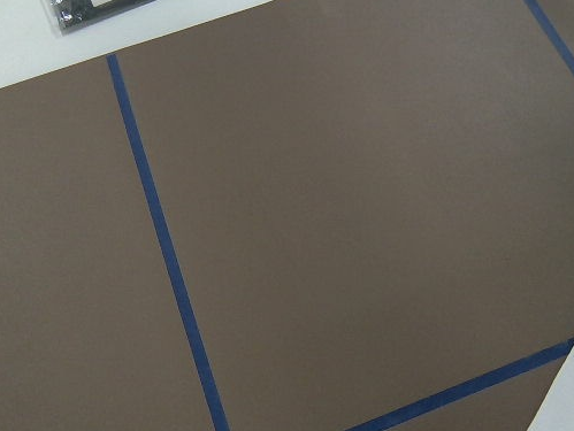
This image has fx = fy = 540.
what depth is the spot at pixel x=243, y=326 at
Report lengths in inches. 17 inches.
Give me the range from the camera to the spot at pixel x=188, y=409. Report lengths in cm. 40 centimetres.
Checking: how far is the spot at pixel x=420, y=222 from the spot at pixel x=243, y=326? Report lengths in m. 0.17 metres.
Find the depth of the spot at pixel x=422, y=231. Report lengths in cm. 44 centimetres.
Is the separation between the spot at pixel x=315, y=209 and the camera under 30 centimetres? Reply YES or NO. NO.
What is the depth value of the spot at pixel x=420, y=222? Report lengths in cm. 45 centimetres.
